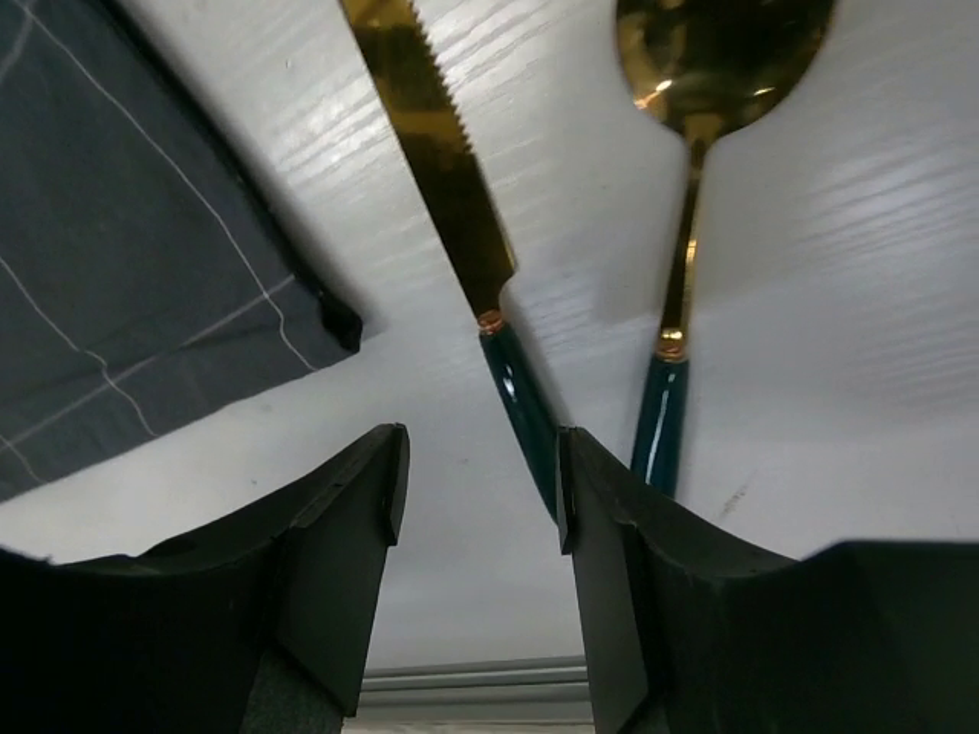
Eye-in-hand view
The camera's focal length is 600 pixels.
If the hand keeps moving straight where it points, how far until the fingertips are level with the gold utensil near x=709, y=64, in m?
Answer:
0.041 meters.
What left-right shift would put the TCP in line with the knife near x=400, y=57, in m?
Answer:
Left by 0.018 meters.
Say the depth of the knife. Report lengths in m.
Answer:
0.137 meters.
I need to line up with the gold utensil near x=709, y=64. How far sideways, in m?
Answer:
Right by 0.047 meters.
